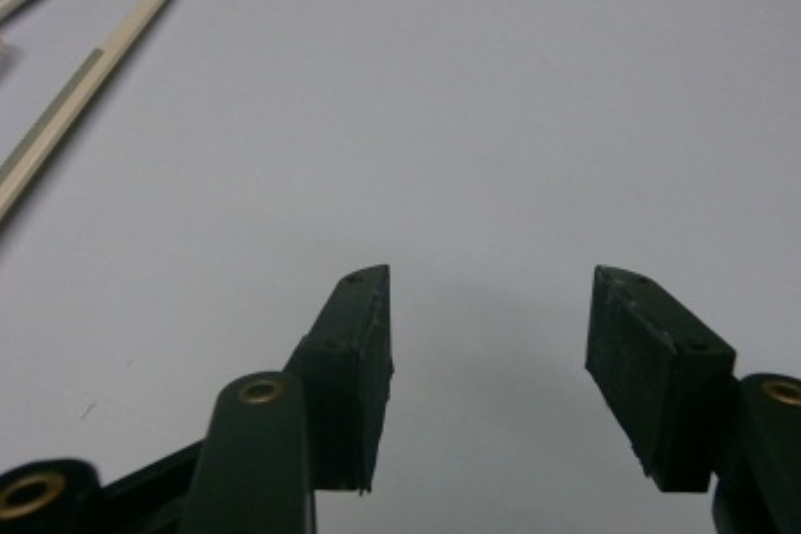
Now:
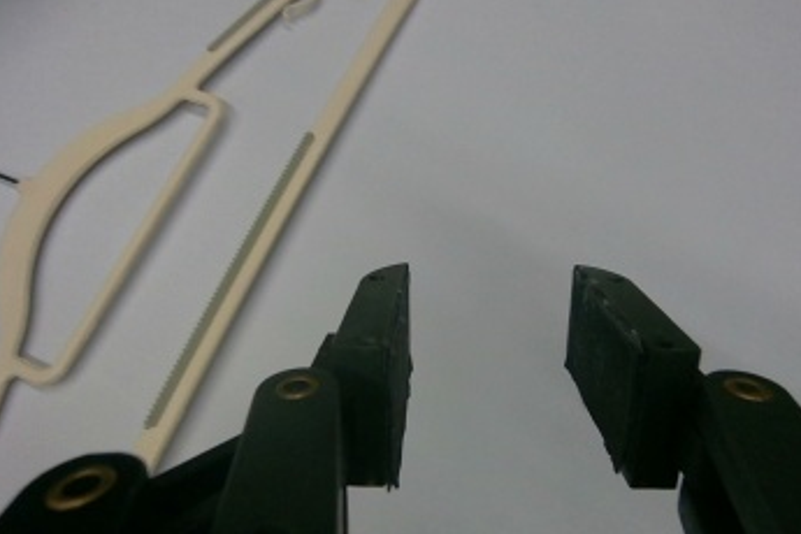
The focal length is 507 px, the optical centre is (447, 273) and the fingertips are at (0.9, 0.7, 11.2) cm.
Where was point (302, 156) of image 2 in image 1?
[91, 66]
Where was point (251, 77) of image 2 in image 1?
[43, 26]
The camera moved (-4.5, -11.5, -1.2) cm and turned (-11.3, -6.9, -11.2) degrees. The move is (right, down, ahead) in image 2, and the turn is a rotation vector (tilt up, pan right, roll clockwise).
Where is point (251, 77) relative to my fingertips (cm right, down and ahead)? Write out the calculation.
Same point in image 1: (43, 26)
Lens distortion: small
Without the rotation = (43, 26) rotated by (11.3, 6.9, 11.2) degrees = (154, -160)
Shift in y = -160 - 77 = -237 px
Pixels from centre = -160 - 273 = -433 px
Depth = (focal length * move down - pixels from centre * move ahead) / shift = (507 * (-11.5) - (-433) * (-1.2)) / (-237) = (-5830.5 - 519.6) / (-237) = -6350.1 / (-237) = 26.8 cm
Right of the camera = (x - centre x) * depth / focal length = (251 - 447) * 26.8 / 507 = -10.4 cm
Down from the camera = (y - centre y) * depth / focal length = (77 - 273) * 26.8 / 507 = -10.4 cm
From the fingertips = (right, down, depth) - fingertips = (-10.4, -10.4, 26.8) - (0.9, 0.7, 11.2) = (-11.3, -11.1, 15.6) cm
Is that point where the fingertips would close? no
